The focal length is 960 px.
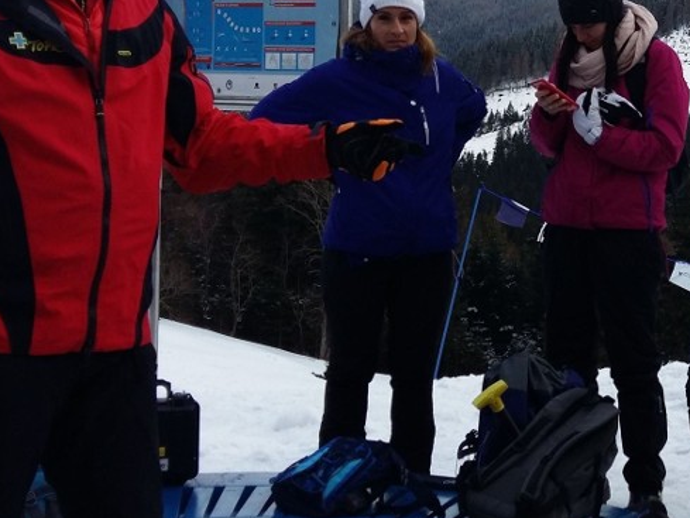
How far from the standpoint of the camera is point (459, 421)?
5.90m

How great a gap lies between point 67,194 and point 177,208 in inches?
1265

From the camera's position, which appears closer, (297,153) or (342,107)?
(297,153)

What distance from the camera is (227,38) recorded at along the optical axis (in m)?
4.40

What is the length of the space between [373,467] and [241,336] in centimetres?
3270

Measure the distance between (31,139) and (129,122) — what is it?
0.77ft

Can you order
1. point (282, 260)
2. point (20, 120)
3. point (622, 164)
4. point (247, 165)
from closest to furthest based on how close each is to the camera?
point (20, 120), point (247, 165), point (622, 164), point (282, 260)

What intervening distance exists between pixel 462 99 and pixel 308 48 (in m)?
0.96

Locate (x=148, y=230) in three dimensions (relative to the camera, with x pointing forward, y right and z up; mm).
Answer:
(2158, -430, 64)

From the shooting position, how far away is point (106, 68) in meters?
2.07

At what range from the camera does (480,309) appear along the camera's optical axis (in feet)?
119

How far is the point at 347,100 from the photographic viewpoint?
349 cm

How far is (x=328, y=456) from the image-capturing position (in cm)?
326

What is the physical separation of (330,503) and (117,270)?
4.45 ft

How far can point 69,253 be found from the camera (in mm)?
1984

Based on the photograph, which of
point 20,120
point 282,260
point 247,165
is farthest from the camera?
point 282,260

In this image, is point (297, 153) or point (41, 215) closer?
point (41, 215)

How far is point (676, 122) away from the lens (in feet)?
11.1

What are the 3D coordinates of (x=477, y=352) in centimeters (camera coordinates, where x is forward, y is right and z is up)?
(3410, 468, -327)

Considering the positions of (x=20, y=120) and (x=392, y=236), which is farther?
(x=392, y=236)

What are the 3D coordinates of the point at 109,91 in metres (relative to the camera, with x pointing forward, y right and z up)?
(2.07, -0.50, 0.36)

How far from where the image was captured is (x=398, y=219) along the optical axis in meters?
3.44

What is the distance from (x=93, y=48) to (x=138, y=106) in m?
0.16
